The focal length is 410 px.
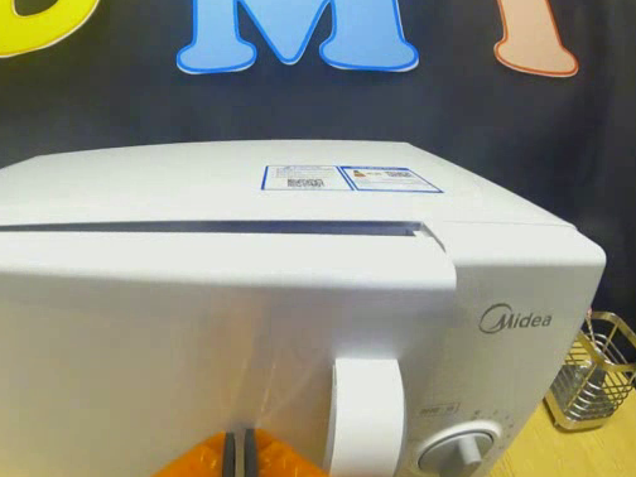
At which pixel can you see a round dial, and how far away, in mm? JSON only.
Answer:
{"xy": [458, 452], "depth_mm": 152}

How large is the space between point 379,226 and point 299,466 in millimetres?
93

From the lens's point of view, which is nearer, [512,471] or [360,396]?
[360,396]

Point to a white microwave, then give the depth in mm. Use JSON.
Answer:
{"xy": [179, 308], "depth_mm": 114}

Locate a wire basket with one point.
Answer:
(600,371)

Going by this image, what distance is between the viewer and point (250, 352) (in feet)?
0.400

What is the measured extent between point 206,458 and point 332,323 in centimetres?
6.5

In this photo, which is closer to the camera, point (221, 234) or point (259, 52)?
point (221, 234)

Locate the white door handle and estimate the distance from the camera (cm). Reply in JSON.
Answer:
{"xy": [365, 420], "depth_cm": 11.0}

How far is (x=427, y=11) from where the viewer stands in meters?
0.501

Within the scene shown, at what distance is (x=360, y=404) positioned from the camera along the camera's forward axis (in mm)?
112

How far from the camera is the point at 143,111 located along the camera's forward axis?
1.760 ft

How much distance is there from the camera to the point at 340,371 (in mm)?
120

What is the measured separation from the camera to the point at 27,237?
0.118 m

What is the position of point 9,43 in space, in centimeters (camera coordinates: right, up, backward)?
(-47.3, 39.0, -46.1)

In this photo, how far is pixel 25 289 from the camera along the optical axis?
109mm

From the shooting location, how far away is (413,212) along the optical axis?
15.2 centimetres

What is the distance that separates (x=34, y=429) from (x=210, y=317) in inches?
5.17

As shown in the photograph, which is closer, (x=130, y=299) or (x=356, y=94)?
(x=130, y=299)

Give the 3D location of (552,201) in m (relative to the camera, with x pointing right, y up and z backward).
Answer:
(0.391, 0.078, -0.605)

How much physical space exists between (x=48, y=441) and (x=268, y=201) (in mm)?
171
